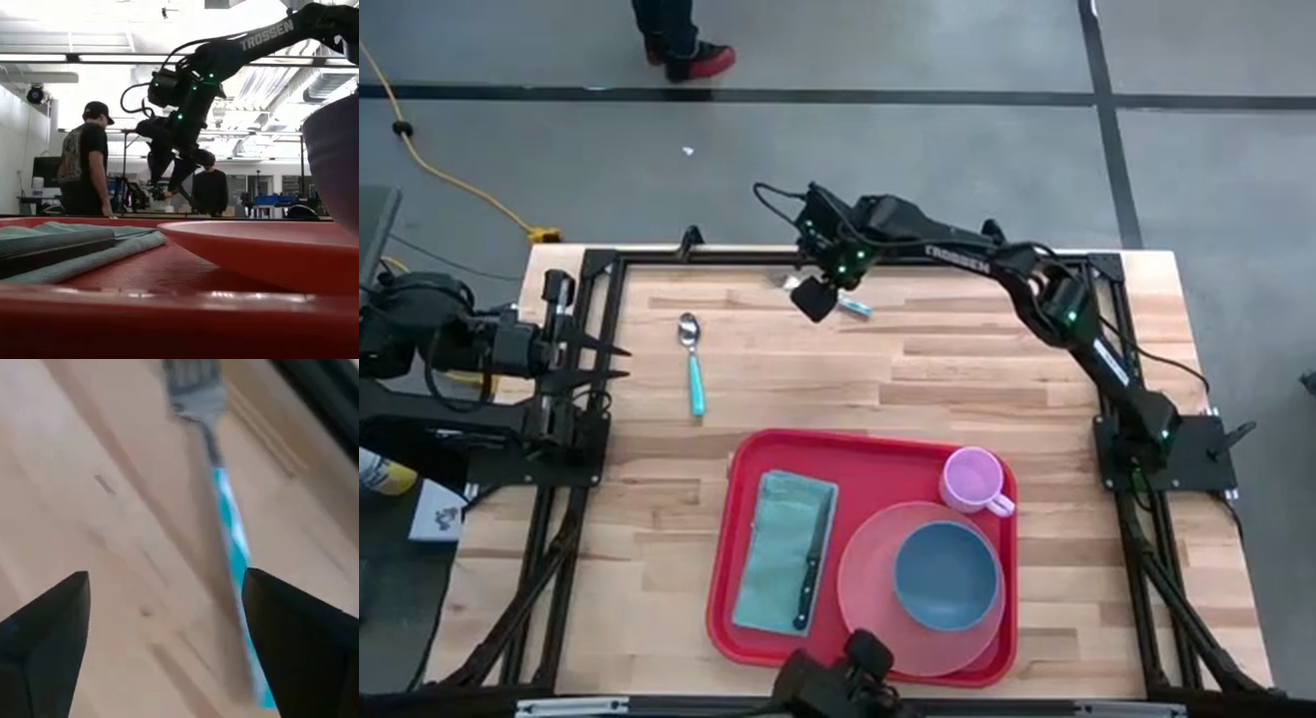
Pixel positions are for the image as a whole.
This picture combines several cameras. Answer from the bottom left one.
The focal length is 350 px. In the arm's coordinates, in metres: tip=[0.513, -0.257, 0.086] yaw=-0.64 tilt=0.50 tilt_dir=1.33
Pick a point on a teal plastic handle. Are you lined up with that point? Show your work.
Teal plastic handle: pixel (218, 491)
Where the gripper would land: (183, 572)
Error right in the image ≈ 0.018 m
Error up in the image ≈ 0.042 m
Image right, in the arm's axes = (cos(yaw), sin(yaw)) = (cos(-0.64), sin(-0.64)) = (0.802, -0.597)
Image up, in the arm's axes = (-sin(yaw), cos(yaw)) = (0.597, 0.802)
Move = error right * image right + error up * image up = 0.018 * (0.802, -0.597) + 0.042 * (0.597, 0.802) = (0.040, 0.023) m
Goal = tip + move = (0.513, -0.257) + (0.040, 0.023) = (0.553, -0.234) m
Distance to move = sqrt(0.040^2 + 0.023^2) = 0.046 m
Lined up (within 0.02 m)? 0.046 >= 0.02, so no
